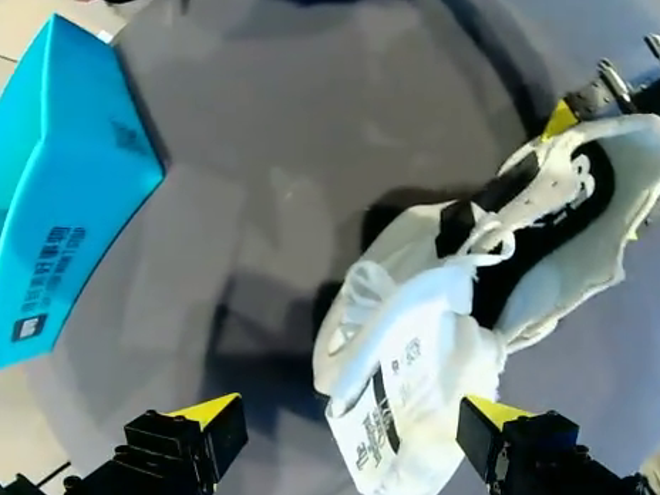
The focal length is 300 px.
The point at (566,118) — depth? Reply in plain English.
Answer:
Roughly 0.151 m from the viewpoint.
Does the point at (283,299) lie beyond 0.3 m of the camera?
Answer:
no
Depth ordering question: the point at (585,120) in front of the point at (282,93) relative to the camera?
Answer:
yes
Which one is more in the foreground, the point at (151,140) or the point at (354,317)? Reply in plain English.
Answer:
The point at (354,317) is closer to the camera.
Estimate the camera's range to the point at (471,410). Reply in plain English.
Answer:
Depth: 0.081 m.
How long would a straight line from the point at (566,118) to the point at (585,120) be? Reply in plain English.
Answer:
The distance is about 0.015 m.
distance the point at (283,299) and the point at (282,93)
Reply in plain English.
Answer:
Close to 0.176 m.
